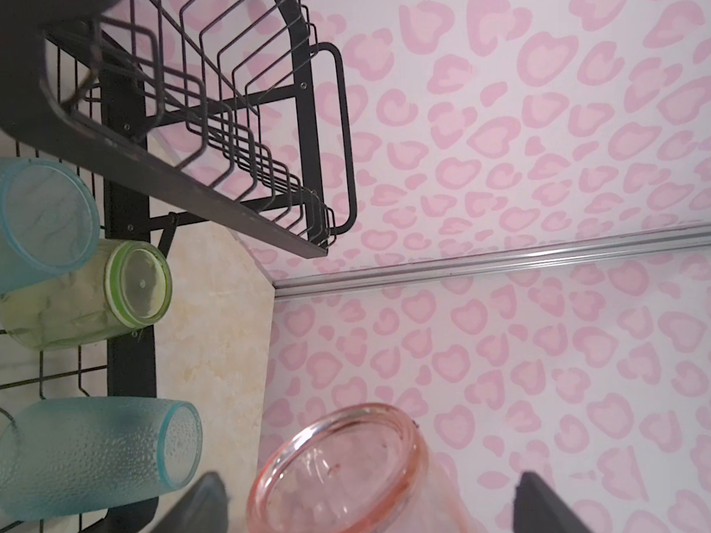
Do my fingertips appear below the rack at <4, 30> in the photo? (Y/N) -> Y
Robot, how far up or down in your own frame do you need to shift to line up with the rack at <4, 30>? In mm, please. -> up: 92
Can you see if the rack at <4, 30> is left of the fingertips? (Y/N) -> Y
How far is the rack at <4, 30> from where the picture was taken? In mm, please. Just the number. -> 95
